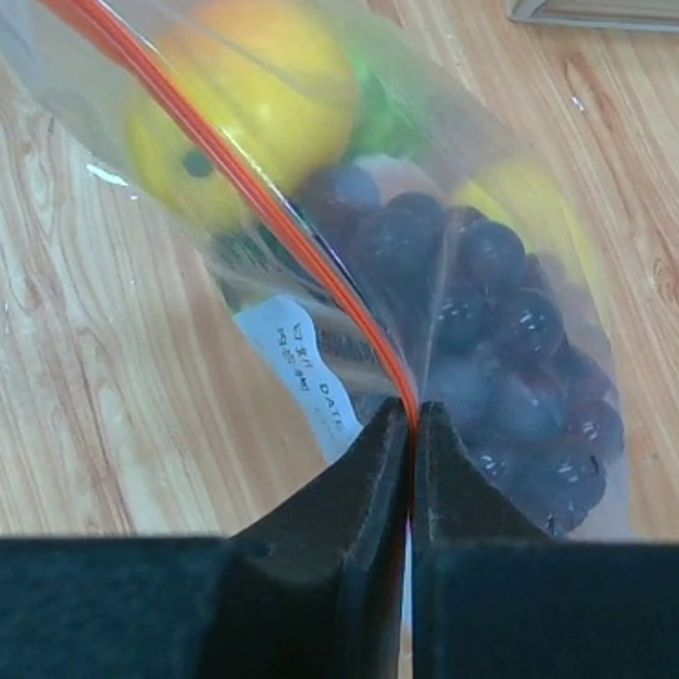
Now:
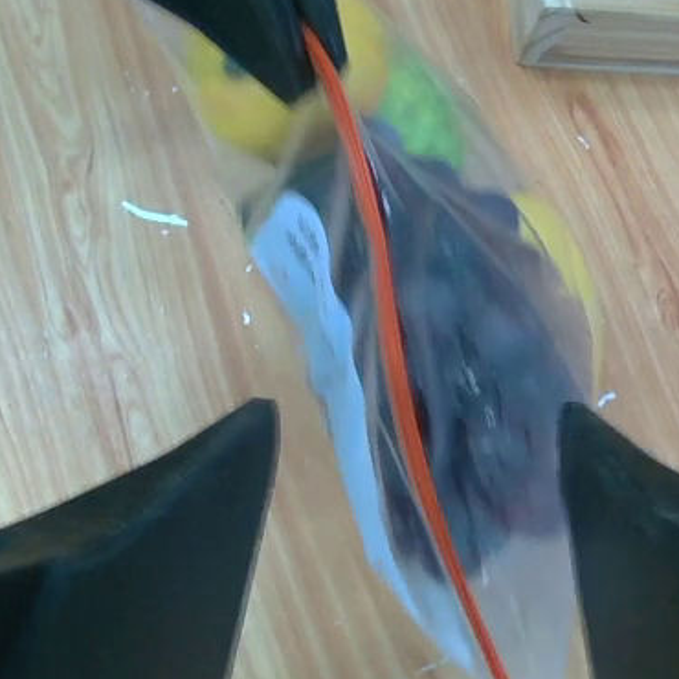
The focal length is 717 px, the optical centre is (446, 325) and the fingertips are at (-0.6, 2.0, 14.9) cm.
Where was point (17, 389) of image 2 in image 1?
out of view
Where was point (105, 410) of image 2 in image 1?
[73, 387]
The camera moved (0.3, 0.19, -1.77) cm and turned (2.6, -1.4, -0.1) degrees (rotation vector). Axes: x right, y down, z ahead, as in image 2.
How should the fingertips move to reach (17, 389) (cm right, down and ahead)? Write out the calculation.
Match in image 1: out of view, so can't triangulate
Depth by eye ≈ 33.0 cm
Right of the camera ≈ -20.0 cm
Down from the camera ≈ 3.0 cm
From the fingertips = (right, down, depth) - fingertips = (-20.0, 3.0, 33.0) - (-0.6, 2.0, 14.9) = (-19.4, 1.0, 18.1) cm
Between the fingers? no
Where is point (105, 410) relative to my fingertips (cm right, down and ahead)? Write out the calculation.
Match in image 1: (73, 387)
Lens distortion: small
Without the rotation = (73, 387) rotated by (-2.6, 1.4, 0.1) degrees = (93, 418)
Parallax in x = 93 - 105 = -12 px
Pixels from centre = 93 - 446 = -353 px
Depth = (focal length × move right - pixels from centre × move ahead) / parallax = (717 × 0.3 - (-353) × (-1.77)) / (-12) = (215.1 - 624.81) / (-12) = -409.71 / (-12) = 34.1 cm
Right of the camera = (x - centre x) × depth / focal length = (105 - 446) × 34.1 / 717 = -16.2 cm
Down from the camera = (y - centre y) × depth / focal length = (410 - 325) × 34.1 / 717 = 4.0 cm
From the fingertips = (right, down, depth) - fingertips = (-16.2, 4.0, 34.1) - (-0.6, 2.0, 14.9) = (-15.6, 2.0, 19.2) cm
Between the fingers? no
